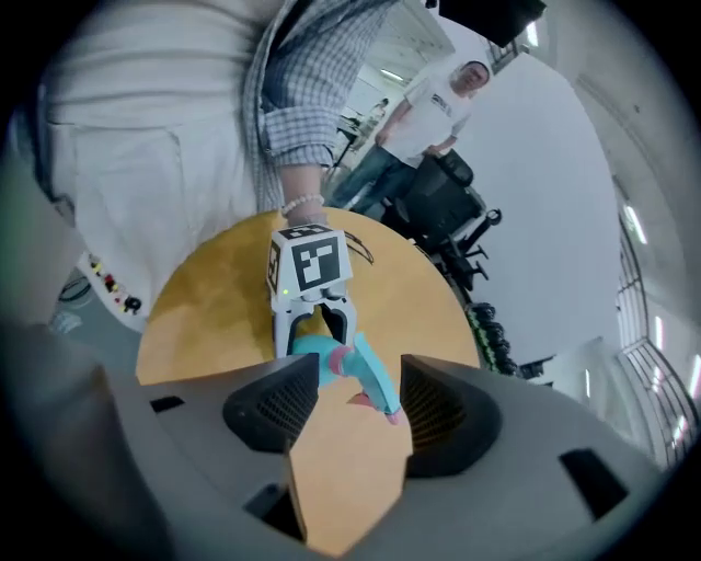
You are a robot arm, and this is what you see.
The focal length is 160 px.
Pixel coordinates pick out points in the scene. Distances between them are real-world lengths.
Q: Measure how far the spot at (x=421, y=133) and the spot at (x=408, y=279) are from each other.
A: 47 inches
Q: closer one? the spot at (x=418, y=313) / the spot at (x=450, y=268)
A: The spot at (x=418, y=313)
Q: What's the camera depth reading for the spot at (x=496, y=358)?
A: 73 inches
